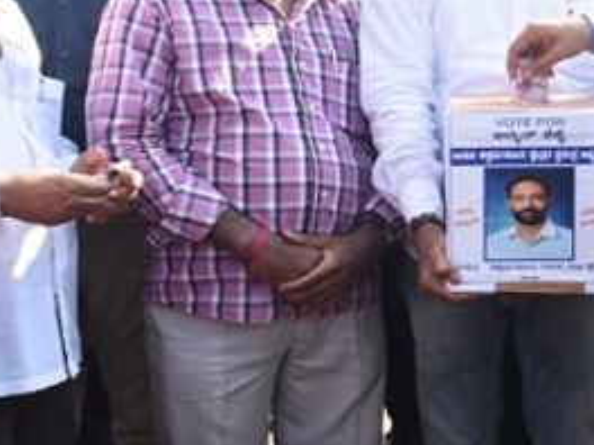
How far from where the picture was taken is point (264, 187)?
295 cm

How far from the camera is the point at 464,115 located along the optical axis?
2.56 metres

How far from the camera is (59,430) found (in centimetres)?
309

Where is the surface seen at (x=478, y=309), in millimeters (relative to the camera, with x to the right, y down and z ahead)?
(429, 207, 3065)

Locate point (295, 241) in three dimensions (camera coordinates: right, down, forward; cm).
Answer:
(0, 4, 295)

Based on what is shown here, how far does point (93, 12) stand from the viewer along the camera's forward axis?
3561mm

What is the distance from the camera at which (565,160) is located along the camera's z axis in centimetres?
254

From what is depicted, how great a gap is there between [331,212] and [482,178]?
51 cm

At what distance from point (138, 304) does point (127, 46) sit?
2.66 feet

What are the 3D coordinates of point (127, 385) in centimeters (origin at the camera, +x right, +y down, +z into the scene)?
(-44, 43, 356)

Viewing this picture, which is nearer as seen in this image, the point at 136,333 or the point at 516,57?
the point at 516,57

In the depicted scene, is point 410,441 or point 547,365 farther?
point 410,441

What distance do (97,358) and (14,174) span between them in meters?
1.03

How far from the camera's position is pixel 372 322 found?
10.5ft

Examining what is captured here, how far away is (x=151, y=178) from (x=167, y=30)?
13.4 inches

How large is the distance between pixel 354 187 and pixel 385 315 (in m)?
0.74

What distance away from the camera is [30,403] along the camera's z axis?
3.01 metres

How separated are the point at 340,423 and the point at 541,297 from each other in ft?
1.87

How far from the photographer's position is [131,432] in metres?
3.54

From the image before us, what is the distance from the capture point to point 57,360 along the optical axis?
2.93m
